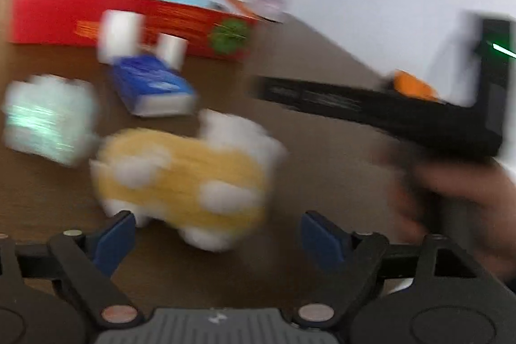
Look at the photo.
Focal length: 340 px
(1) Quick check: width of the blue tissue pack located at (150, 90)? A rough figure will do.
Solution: 7 centimetres
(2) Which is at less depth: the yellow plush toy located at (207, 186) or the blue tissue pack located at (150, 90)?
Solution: the yellow plush toy
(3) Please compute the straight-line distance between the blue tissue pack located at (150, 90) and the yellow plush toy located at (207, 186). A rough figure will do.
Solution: 15 centimetres
